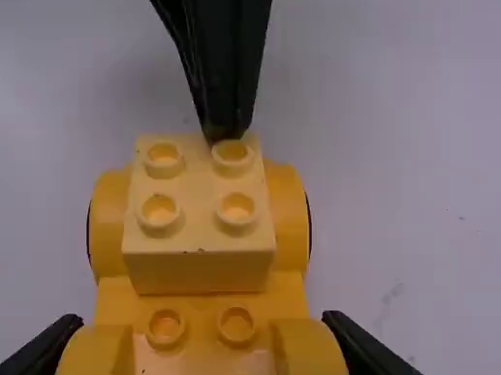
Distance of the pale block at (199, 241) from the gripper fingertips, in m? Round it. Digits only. 0.03
